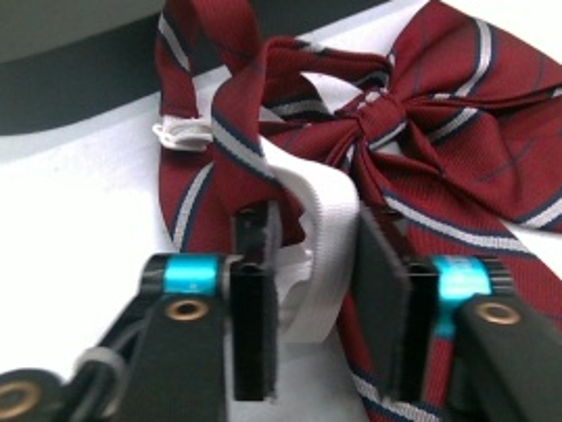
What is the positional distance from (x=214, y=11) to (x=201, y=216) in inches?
2.22

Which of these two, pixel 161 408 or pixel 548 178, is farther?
pixel 548 178

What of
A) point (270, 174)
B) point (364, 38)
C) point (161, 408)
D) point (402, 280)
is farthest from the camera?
point (364, 38)

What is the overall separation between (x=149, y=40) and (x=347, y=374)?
4.56 inches

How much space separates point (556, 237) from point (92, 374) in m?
0.126

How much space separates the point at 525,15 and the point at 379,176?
10.1 centimetres

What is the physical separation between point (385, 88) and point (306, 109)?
0.98 inches

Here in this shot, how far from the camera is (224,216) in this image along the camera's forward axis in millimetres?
109

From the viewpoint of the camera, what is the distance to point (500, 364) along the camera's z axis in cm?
5.8

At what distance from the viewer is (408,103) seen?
0.136 metres

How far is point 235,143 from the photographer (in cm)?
9.8

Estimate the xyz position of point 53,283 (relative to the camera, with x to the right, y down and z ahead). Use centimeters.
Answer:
(-6.7, 2.1, 13.2)

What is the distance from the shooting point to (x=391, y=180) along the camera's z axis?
0.135 m

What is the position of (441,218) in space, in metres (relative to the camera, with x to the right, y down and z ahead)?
(0.046, 0.002, 0.130)

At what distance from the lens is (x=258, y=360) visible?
0.247ft

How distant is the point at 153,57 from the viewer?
0.490 feet

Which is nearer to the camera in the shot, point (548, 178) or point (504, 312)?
point (504, 312)

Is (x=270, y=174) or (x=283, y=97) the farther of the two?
(x=283, y=97)

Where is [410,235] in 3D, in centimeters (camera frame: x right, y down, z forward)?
(3.5, 0.6, 12.3)

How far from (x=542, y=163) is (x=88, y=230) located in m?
0.140

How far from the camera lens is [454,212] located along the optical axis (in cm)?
13.2

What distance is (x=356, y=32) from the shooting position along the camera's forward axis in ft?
0.562

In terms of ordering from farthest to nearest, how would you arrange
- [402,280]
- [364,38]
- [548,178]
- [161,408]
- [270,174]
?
[364,38] → [548,178] → [270,174] → [402,280] → [161,408]
